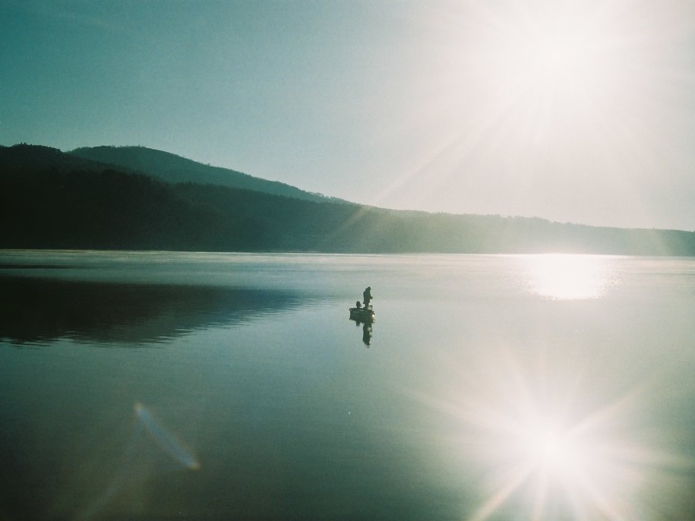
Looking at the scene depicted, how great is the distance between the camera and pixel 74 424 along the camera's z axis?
14.7m

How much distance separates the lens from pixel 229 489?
11.1m

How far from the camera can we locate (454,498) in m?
11.3

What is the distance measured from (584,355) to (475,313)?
16437 millimetres

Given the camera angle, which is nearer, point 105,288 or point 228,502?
point 228,502

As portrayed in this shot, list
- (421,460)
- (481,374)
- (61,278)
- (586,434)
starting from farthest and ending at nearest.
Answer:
(61,278)
(481,374)
(586,434)
(421,460)

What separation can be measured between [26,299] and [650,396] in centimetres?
3782

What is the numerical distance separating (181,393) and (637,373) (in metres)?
16.1

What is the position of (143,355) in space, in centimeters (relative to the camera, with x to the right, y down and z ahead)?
(-749, 351, 2356)

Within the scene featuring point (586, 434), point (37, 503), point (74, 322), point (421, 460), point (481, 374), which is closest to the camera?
point (37, 503)

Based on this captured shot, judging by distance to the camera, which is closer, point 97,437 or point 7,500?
point 7,500

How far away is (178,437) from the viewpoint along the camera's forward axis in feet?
46.0

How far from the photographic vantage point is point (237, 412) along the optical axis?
1616 cm

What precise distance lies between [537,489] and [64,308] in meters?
32.9

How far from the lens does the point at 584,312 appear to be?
4653cm

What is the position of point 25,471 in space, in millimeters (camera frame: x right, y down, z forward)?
(-5878, 3850, 11714)

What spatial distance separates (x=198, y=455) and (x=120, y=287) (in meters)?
45.2

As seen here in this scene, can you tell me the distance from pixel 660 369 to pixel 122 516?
20524 millimetres

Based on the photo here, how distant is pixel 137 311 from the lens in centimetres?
3739

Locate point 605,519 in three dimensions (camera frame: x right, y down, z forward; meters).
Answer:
(4.33, 4.34, 10.59)

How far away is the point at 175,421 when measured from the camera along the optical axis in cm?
1522

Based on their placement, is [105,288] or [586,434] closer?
[586,434]

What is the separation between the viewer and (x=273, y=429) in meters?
14.6
